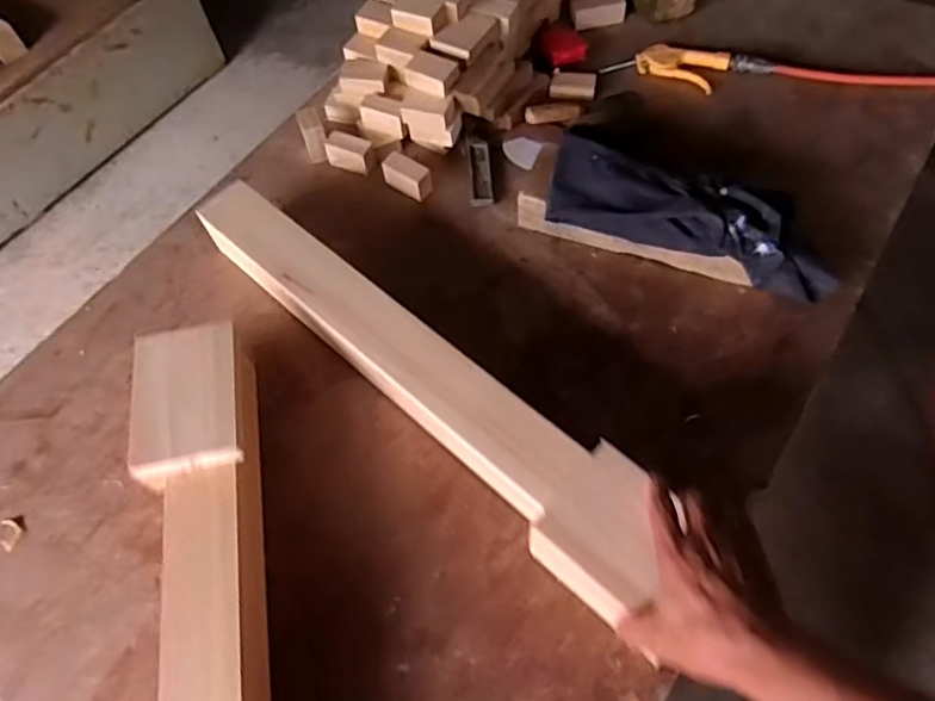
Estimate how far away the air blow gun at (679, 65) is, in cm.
100.6
